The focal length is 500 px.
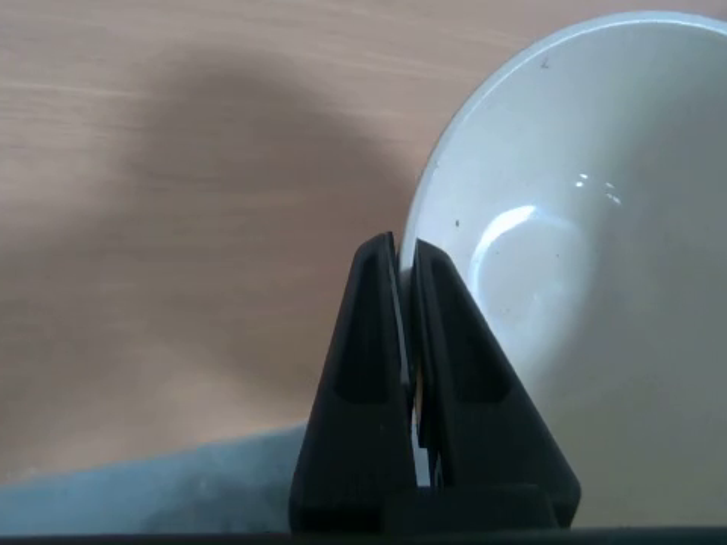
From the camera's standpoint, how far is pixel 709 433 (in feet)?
0.499

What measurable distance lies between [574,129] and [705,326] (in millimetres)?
80

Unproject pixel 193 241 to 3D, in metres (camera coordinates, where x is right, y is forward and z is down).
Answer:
(-0.070, 0.203, -0.013)

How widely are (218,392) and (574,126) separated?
153 mm

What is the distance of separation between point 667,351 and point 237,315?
0.158m

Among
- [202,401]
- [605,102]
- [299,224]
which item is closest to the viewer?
[605,102]

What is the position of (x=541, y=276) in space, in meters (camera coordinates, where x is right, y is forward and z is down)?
(0.063, 0.174, 0.001)

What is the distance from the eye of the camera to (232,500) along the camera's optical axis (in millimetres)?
178

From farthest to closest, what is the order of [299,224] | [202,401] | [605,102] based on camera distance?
[299,224], [202,401], [605,102]

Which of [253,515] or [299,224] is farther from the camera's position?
[299,224]

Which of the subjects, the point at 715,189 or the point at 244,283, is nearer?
the point at 715,189

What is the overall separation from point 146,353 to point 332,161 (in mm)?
129

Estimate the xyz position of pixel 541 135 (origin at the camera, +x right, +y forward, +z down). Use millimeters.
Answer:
(55, 152, -42)

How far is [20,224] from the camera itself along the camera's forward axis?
17.8 centimetres

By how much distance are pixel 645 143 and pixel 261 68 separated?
0.188 metres

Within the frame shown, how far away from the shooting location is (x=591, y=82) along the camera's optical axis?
14.0 centimetres

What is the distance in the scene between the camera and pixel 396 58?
30.9 centimetres

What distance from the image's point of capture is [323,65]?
0.913 ft

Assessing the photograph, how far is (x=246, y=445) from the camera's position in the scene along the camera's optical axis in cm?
18.3

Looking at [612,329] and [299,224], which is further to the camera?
[299,224]

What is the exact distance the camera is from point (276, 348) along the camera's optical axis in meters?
0.199

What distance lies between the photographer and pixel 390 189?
0.260 m

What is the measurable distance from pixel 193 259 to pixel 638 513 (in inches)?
7.00
